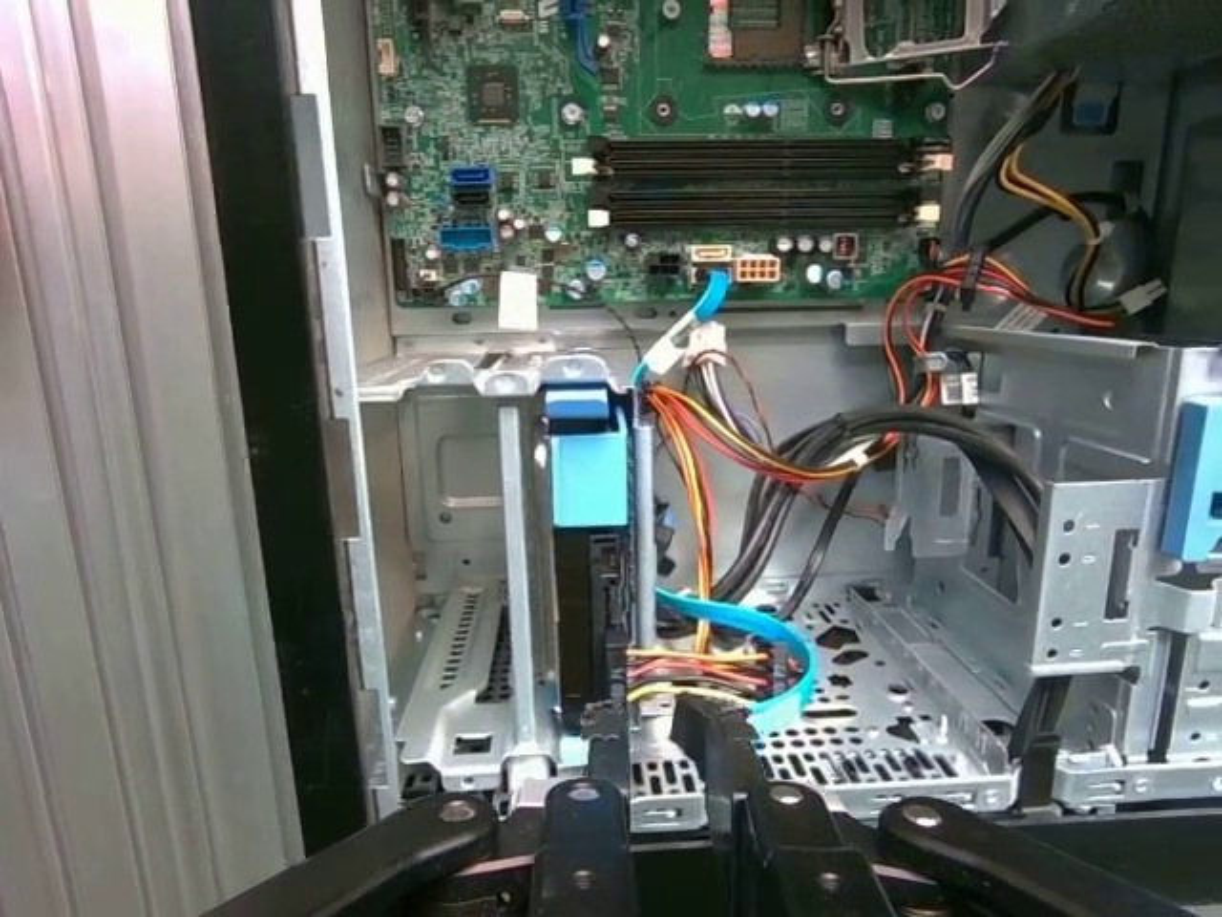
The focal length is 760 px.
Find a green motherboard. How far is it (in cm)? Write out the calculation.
Pixel: (604, 148)
Edge pixels: (380, 153), (927, 153)
Apparent span = 927 - 380 = 547 px
Real span ≈ 23.3 cm
Distance from the camera = focal length × real span / apparent span = 760 × 23.3 / 547 = 32.4 cm
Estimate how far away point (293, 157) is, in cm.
17.6
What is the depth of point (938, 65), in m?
0.315
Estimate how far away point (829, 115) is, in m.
0.329
